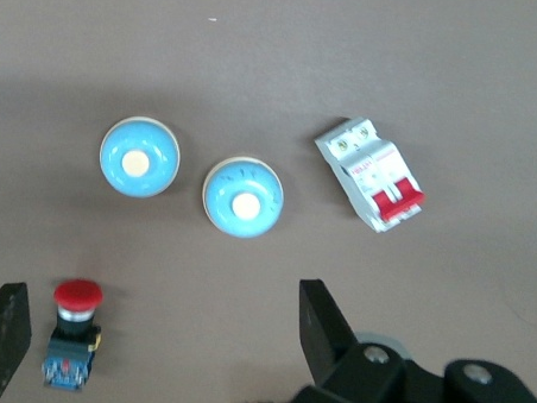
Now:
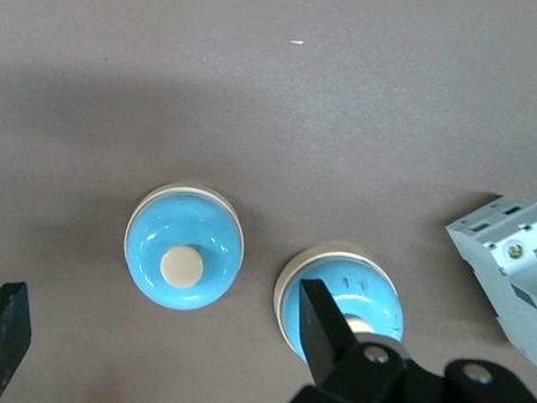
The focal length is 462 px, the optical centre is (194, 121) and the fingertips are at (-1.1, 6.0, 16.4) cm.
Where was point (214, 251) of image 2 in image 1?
[157, 155]
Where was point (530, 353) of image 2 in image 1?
[360, 214]
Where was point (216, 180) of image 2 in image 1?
[160, 115]
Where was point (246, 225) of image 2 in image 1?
[182, 144]
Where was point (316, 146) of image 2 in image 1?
[228, 90]
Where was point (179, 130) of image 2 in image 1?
[135, 82]
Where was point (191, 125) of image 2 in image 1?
[143, 77]
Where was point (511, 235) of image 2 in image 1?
[341, 136]
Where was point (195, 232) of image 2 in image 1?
[144, 143]
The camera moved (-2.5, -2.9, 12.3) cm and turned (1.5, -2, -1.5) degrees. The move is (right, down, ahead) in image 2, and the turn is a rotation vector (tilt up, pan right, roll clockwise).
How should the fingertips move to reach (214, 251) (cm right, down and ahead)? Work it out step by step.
Same point in image 1: (157, 155)
Lens distortion: small
Corrected for the turn = (157, 155) rotated by (-1.5, 2, 1.5) degrees = (172, 166)
Parallax in y = 166 − 251 = -85 px
Pixels from centre = 166 − 121 = 45 px
Depth = (focal length × move down − pixels from centre × move ahead) ÷ parallax = (462 × (-2.9) − 45 × 12.3) ÷ (-85) = (-1339.8 − 553.5) ÷ (-85) = -1893.3 ÷ (-85) = 22.3 cm
Right of the camera = (x − centre x) × depth ÷ focal length = (214 − 194) × 22.3 ÷ 462 = 1.0 cm
Down from the camera = (y − centre y) × depth ÷ focal length = (251 − 121) × 22.3 ÷ 462 = 6.3 cm
Offset = (right, down, depth) − fingertips = (1.0, 6.3, 22.3) − (-1.1, 6.0, 16.4) = (2.1, 0.3, 5.9) cm
If I closed now, would that point be between the fingertips? no
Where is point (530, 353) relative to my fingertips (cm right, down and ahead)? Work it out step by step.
Same point in image 1: (360, 214)
Lens distortion: small
Corrected for the turn = (360, 214) rotated by (-1.5, 2, 1.5) degrees = (377, 233)
Parallax in x = 377 − 530 = -153 px
Pixels from centre = 377 − 194 = 183 px
Depth = (focal length × move right − pixels from centre × move ahead) ÷ parallax = (462 × (-2.5) − 183 × 12.3) ÷ (-153) = (-1155 − 2250.9) ÷ (-153) = -3405.9 ÷ (-153) = 22.3 cm
Right of the camera ≈ 16.5 cm
Down from the camera ≈ 11.3 cm
Offset = (right, down, depth) − fingertips = (16.5, 11.3, 22.3) − (-1.1, 6.0, 16.4) = (17.6, 5.3, 5.9) cm
If I closed now, would that point be between the fingertips? no
